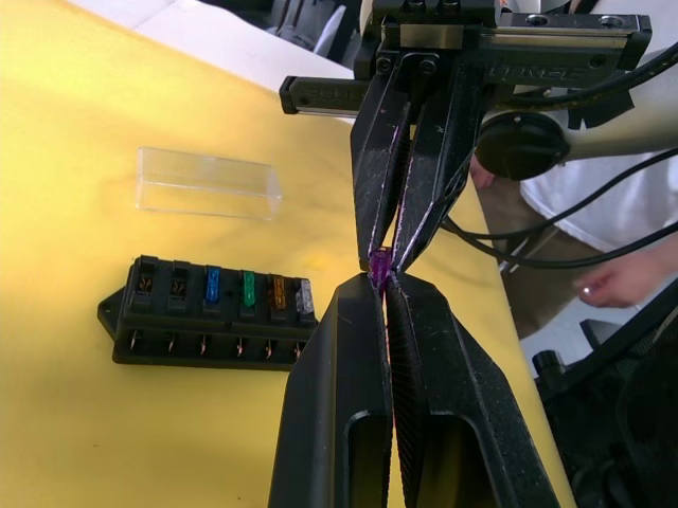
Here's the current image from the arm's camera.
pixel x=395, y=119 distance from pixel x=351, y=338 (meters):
0.071
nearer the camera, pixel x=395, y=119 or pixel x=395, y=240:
pixel x=395, y=240
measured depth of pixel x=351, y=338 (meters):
0.069
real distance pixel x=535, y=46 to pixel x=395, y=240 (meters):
0.086
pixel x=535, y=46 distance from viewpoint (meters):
0.132
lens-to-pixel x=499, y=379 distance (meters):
0.066
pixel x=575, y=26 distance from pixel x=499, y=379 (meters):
0.120
